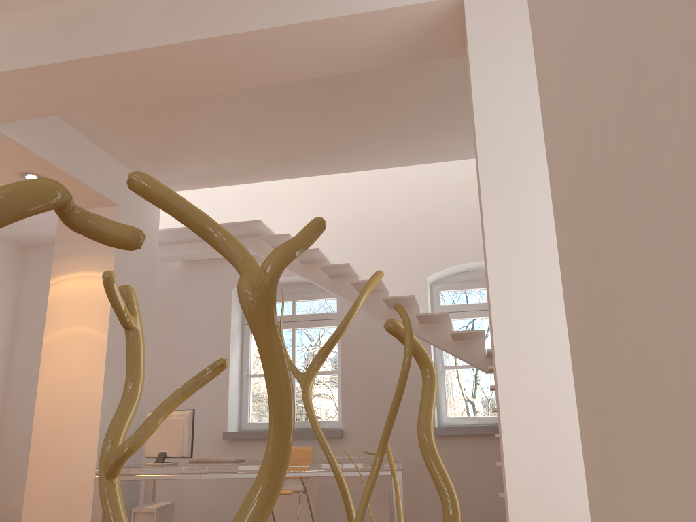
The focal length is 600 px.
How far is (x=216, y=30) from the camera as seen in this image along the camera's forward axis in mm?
3212

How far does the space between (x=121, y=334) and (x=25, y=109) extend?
2.20 m

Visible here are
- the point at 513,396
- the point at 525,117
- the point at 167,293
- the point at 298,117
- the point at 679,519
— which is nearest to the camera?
the point at 679,519

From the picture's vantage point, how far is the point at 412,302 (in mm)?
5693

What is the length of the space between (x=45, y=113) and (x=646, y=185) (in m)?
4.35

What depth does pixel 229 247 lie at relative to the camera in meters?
0.38

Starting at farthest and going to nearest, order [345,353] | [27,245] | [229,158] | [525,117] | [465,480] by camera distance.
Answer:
[27,245]
[345,353]
[465,480]
[229,158]
[525,117]

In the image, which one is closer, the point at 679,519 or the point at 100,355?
the point at 679,519

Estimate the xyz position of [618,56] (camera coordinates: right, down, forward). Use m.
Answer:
(0.10, -0.08, 0.23)

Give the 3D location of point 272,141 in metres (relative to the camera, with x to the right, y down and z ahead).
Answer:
(-0.65, -1.03, 5.19)

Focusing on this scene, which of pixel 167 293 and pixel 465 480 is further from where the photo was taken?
pixel 167 293

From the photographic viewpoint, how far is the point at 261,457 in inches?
257

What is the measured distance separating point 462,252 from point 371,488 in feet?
21.2

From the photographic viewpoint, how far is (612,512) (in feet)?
1.03

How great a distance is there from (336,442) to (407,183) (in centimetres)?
300

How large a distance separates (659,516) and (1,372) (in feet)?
27.8

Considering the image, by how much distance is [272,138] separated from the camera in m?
5.15

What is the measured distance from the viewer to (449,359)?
332 inches

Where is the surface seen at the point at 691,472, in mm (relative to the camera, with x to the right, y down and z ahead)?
(106, 65, 186)

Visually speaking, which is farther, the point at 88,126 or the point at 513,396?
the point at 88,126

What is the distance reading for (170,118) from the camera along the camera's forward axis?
480 centimetres

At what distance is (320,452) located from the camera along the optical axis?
21.0 feet

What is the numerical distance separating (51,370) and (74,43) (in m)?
2.97
